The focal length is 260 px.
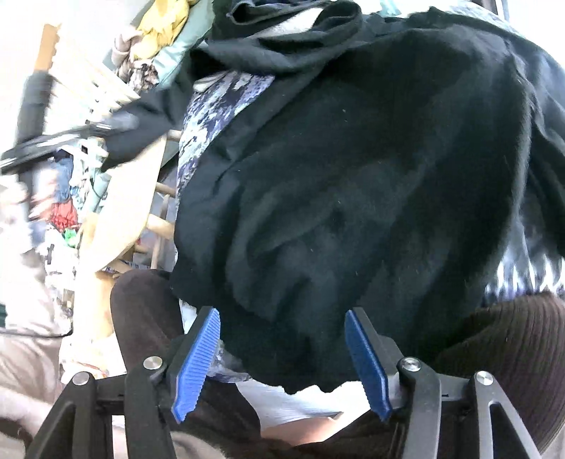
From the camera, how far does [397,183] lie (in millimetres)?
232

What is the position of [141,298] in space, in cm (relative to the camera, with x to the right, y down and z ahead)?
(-20.6, 7.9, 33.5)

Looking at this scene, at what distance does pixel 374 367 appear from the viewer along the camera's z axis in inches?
2.45

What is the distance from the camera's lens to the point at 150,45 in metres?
0.810

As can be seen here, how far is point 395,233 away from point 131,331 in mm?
343

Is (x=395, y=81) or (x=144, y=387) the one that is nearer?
(x=144, y=387)

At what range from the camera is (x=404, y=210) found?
0.742 ft

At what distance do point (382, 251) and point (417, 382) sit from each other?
7.44 inches

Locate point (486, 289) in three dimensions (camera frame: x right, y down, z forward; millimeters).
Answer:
(165, 38, 166)

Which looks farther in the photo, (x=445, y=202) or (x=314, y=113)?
(x=314, y=113)

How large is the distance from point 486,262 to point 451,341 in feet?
0.233

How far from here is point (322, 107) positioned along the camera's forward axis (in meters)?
0.301

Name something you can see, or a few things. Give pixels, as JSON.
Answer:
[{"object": "brown ribbed cloth", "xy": [511, 353]}, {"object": "wooden rack", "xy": [117, 197]}]

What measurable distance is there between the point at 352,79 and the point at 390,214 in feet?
0.617

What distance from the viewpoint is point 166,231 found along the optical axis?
1.676 ft

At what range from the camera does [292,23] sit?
1.017ft

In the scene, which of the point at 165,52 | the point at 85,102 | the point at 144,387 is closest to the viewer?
the point at 144,387

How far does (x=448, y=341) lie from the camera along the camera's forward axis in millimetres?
176
